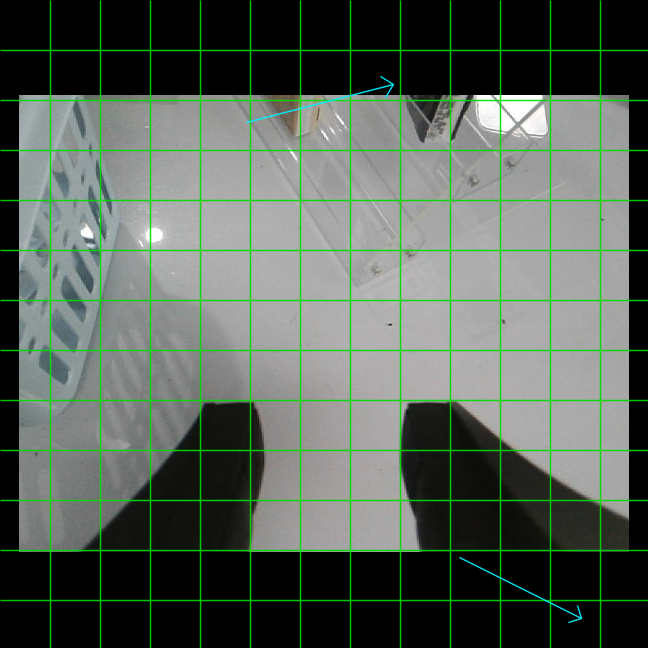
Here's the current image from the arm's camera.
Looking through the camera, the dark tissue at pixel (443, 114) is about 12 in away.
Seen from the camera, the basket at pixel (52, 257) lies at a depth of 9 in.
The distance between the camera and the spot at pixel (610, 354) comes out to 14 in.
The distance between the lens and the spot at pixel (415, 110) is 12 in.
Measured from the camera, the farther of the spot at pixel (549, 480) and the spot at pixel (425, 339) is the spot at pixel (425, 339).
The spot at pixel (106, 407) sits 12 in from the camera.
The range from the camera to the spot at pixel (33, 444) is 11 in.
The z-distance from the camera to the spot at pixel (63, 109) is 7 in.
